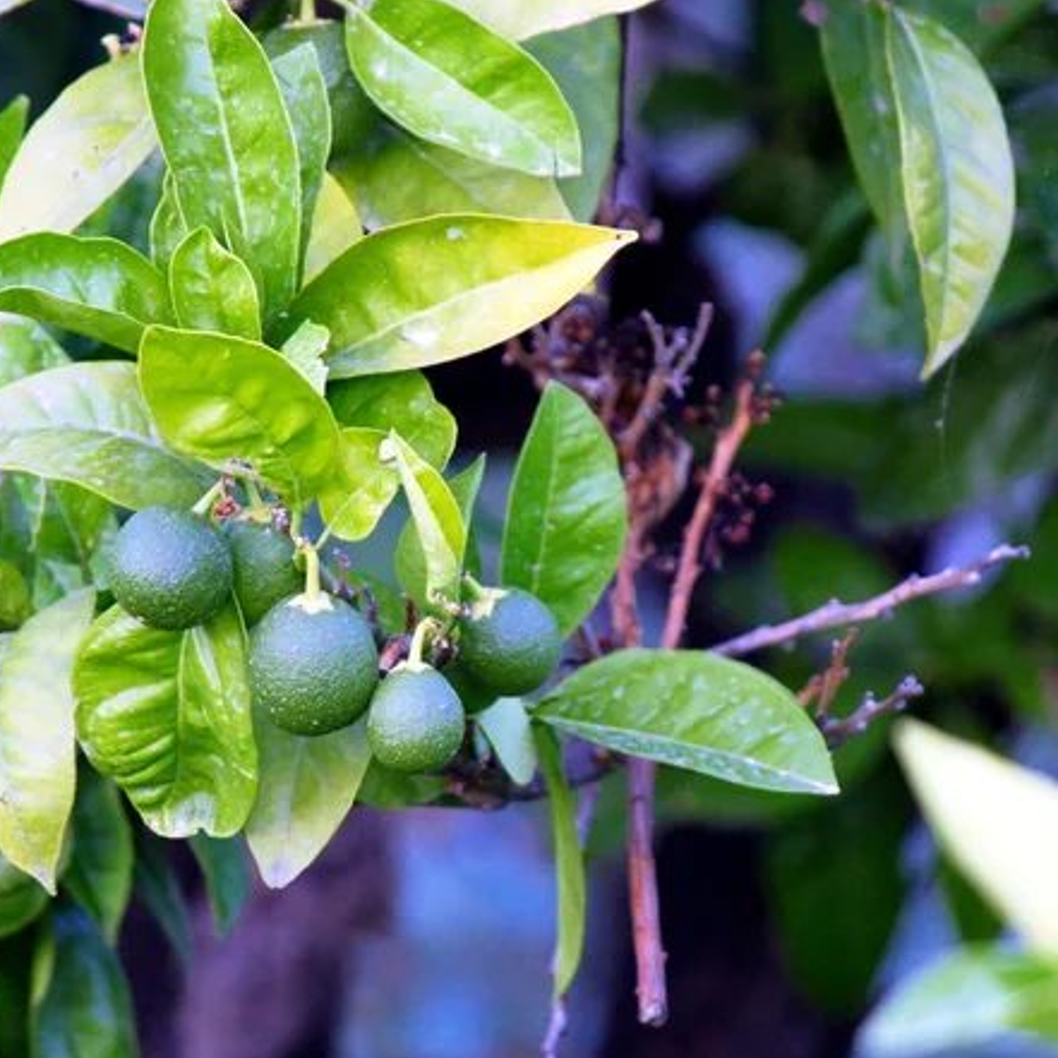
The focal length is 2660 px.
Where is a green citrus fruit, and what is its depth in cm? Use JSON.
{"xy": [313, 665], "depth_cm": 56.3}
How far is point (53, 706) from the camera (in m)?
0.592
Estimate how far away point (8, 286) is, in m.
0.583
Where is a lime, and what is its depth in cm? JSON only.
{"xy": [171, 567], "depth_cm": 56.2}
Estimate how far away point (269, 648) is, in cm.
56.8
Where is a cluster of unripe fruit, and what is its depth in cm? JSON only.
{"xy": [329, 636], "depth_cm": 56.5}
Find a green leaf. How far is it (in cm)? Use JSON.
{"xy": [951, 176], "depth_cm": 68.6}
